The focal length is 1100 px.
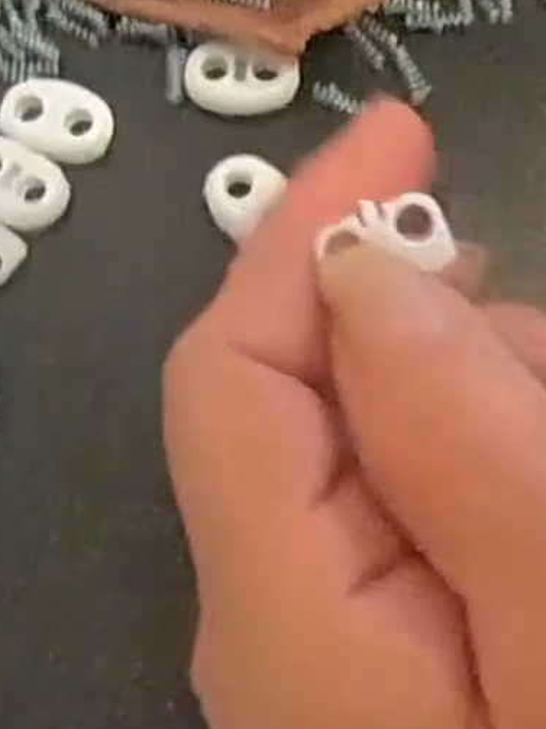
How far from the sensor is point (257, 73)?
0.21 meters

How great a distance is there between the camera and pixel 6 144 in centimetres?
21.1

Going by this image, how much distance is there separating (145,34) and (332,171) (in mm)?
70

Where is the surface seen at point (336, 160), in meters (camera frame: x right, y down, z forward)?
(0.010, -0.033, 0.173)

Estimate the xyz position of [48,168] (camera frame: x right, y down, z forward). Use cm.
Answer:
(-4.3, -3.8, 21.0)

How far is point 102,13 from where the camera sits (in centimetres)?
22.0

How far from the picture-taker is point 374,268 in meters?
0.14

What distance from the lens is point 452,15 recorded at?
21.9 centimetres

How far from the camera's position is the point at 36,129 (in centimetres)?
21.2

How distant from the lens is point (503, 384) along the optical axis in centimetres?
13.0

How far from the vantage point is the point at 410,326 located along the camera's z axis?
0.14 meters

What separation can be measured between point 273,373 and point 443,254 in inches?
1.14

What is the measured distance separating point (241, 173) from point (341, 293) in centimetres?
7.3

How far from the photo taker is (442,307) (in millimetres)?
140

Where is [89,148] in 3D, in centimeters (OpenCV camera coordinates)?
(-3.6, -4.2, 21.2)

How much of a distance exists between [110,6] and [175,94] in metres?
0.02
